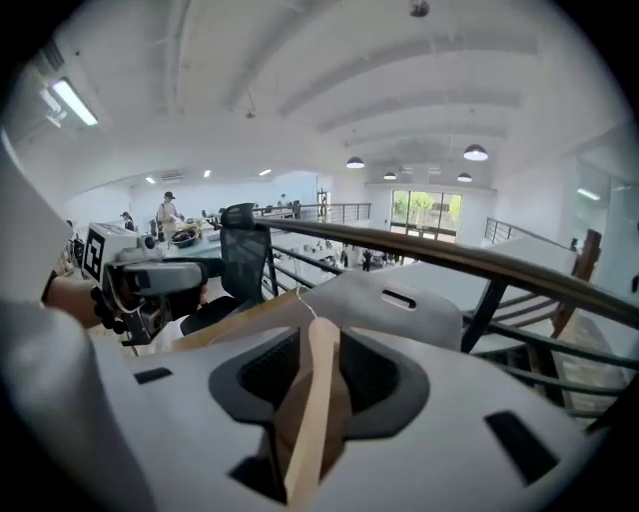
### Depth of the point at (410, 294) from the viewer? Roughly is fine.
I'd say 269 millimeters.

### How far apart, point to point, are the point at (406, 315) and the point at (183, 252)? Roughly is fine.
It's about 1859 millimeters.

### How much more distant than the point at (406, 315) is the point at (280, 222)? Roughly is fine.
The gap is 713 millimeters.

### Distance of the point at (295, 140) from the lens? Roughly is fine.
3776 millimeters, roughly.

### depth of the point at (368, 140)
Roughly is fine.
About 4156 millimeters from the camera.

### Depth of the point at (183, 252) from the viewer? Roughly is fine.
Somewhere near 1242 millimeters.

